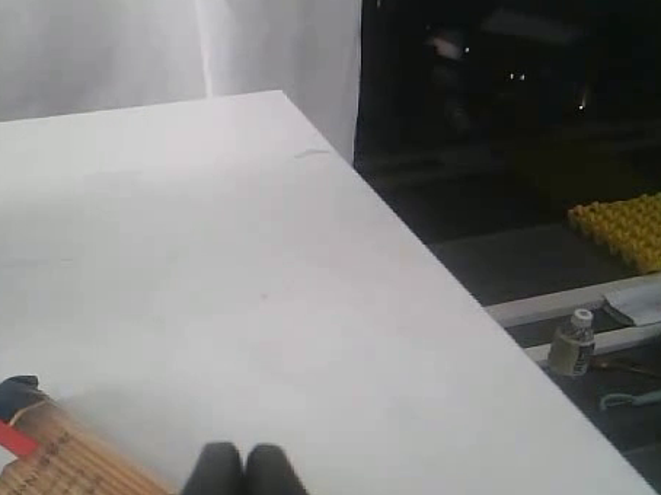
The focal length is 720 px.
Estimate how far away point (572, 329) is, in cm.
102.7
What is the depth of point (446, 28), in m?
1.69
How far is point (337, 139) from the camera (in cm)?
81.2
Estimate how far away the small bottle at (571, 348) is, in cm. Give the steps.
Actual size ≈ 9.8 cm
Endpoints: (563, 374), (585, 309)
Size in the image = √((585 - 563)² + (374 - 309)²) = 69 px
Distance from the camera = focal length × actual size / size in the image = 720 × 9.8 / 69 = 102.3 cm
